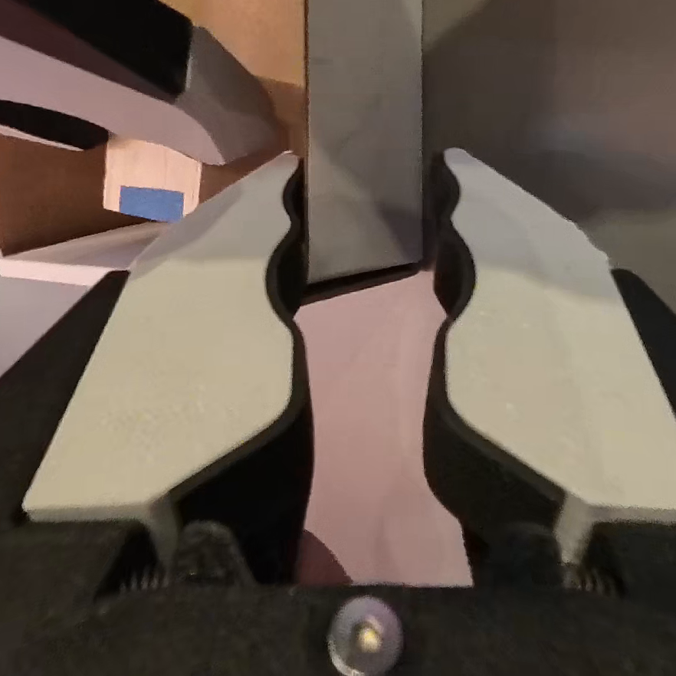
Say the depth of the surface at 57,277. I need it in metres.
Around 0.155 metres.
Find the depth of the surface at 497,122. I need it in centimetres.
Around 13.7 centimetres.
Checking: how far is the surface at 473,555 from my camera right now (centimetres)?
Around 16.4 centimetres.
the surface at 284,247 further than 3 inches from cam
Yep.
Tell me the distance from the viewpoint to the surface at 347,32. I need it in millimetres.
Around 115 millimetres.
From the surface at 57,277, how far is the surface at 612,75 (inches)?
Around 5.4 inches.
